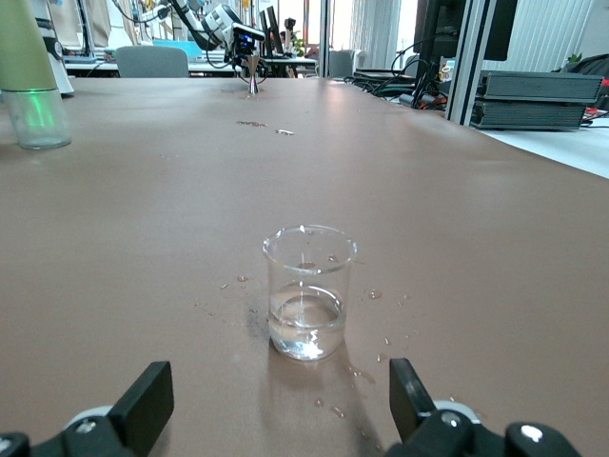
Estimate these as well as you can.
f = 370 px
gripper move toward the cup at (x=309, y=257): right: 1.4 centimeters / up: 3.4 centimeters / forward: 7.4 centimeters
